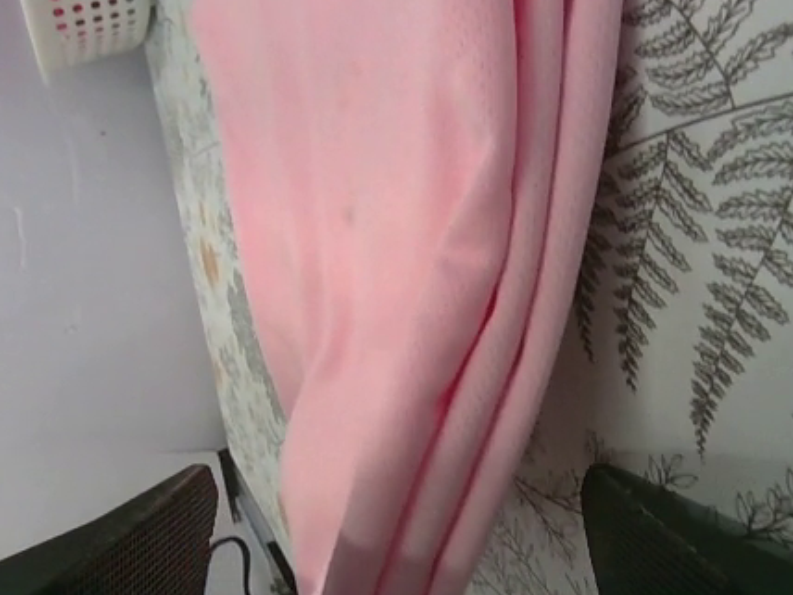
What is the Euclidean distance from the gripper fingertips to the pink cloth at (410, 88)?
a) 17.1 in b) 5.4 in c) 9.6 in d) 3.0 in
d) 3.0 in
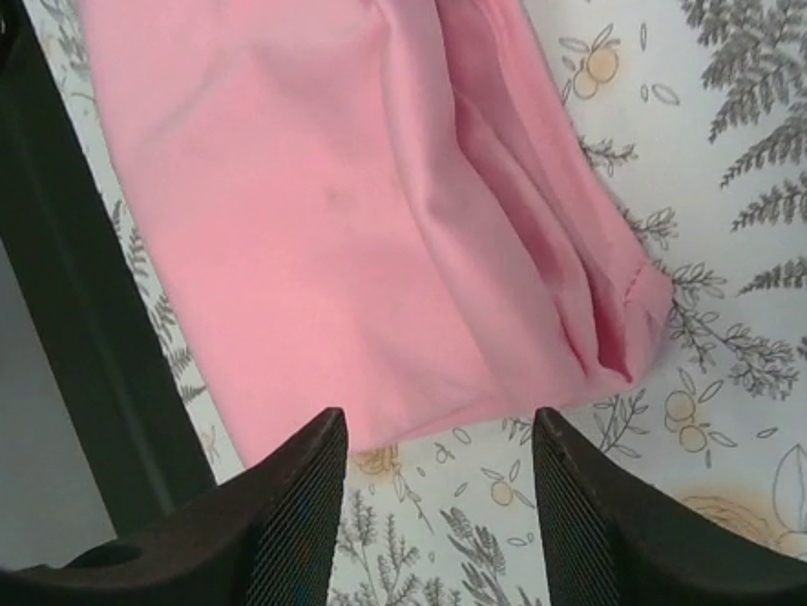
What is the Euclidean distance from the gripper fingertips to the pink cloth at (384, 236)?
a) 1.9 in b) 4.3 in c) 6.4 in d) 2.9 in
b) 4.3 in
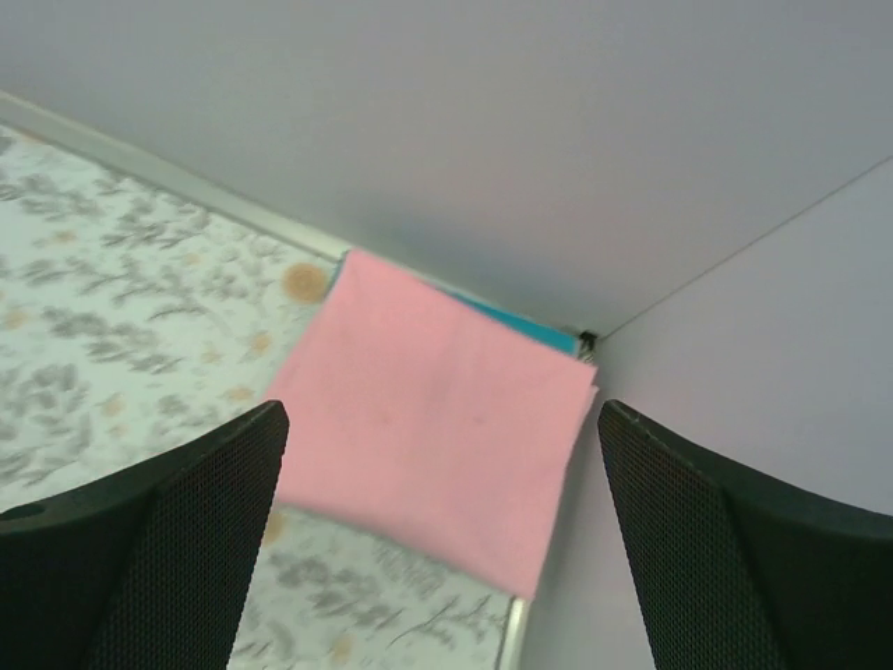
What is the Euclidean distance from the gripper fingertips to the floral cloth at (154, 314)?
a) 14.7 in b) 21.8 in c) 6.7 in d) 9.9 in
a) 14.7 in
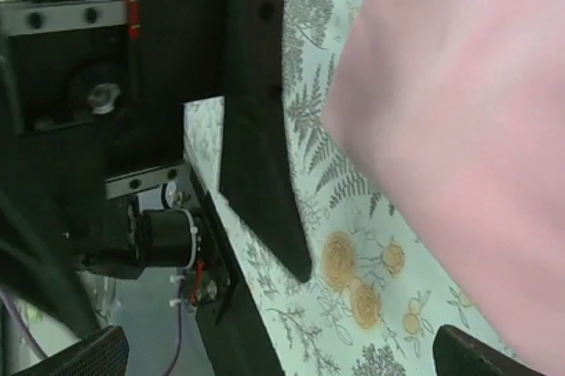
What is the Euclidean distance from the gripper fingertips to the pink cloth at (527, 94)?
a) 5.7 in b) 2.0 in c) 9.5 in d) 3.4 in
a) 5.7 in
